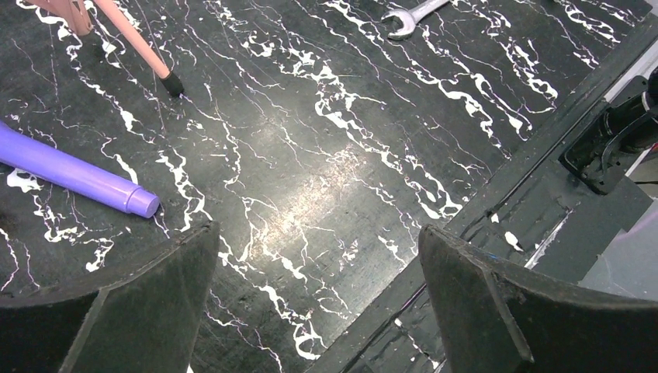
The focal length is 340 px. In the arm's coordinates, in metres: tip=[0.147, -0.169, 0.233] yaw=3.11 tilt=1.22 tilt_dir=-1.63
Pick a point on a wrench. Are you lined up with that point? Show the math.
Wrench: pixel (412, 15)
Going straight down, the gripper lands at: (301, 274)
Gap right in the image: about 0.147 m
Gap up in the image: about 0.358 m
Image right, in the arm's axes = (cos(yaw), sin(yaw)) = (cos(3.11), sin(3.11)) = (-1.000, 0.032)
Image up, in the arm's axes = (-sin(yaw), cos(yaw)) = (-0.032, -1.000)
Move = gap right * image right + gap up * image up = 0.147 * (-1.000, 0.032) + 0.358 * (-0.032, -1.000) = (-0.158, -0.353) m
Target = tip + move = (0.147, -0.169) + (-0.158, -0.353) = (-0.011, -0.522) m
Length of the move = sqrt((-0.158)^2 + (-0.353)^2) = 0.387 m
Lined up (within 0.02 m)? 0.387 >= 0.02, so no
